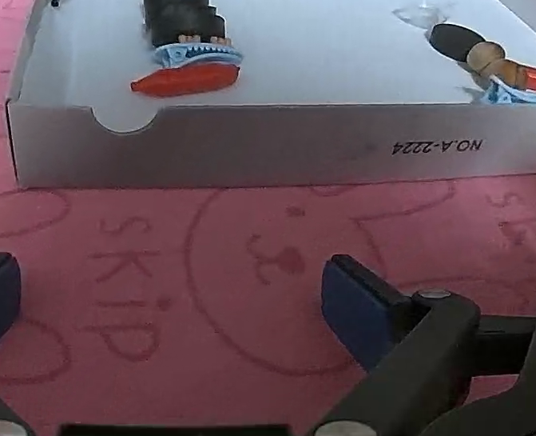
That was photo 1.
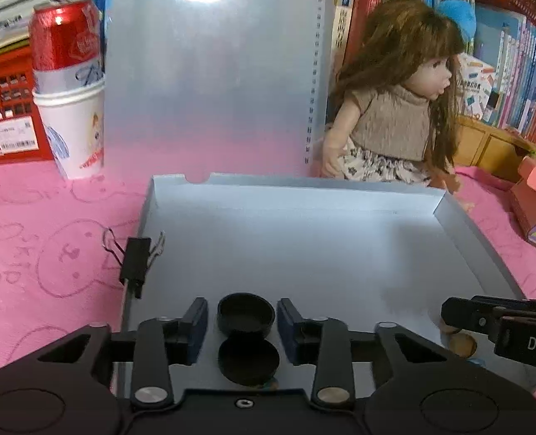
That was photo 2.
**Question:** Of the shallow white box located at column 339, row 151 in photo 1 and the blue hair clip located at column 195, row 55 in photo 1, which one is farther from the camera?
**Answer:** My answer is the blue hair clip.

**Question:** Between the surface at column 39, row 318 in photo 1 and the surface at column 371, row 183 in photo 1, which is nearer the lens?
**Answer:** The nearer one is the surface at column 39, row 318 in photo 1.

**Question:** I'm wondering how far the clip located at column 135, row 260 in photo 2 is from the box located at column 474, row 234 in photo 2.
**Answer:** Just about 29 cm.

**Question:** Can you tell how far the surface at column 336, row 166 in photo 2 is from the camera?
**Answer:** The surface at column 336, row 166 in photo 2 sits about 31 cm away.

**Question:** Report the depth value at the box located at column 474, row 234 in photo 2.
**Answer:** 26 cm.

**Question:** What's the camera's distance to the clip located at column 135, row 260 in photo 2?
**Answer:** Its depth is about 17 cm.

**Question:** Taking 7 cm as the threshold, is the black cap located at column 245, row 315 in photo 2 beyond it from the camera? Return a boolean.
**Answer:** True

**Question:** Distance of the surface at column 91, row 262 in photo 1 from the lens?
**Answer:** Around 17 cm.

